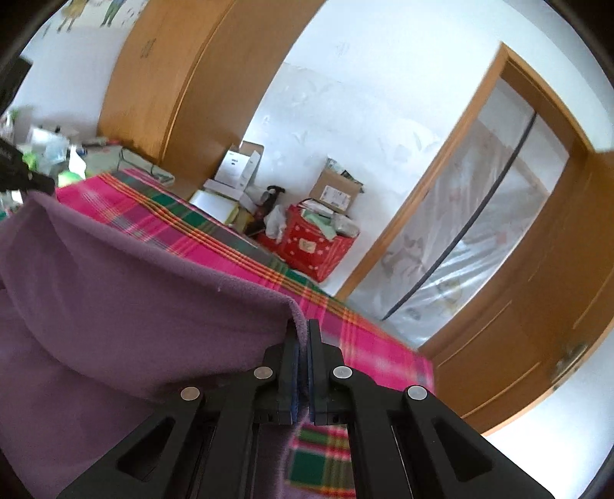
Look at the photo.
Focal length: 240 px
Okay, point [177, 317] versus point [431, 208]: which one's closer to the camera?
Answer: point [177, 317]
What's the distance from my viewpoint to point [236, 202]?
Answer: 111.8 centimeters
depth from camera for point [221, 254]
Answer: 34.0 centimeters
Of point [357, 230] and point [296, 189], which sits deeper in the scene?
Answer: point [296, 189]
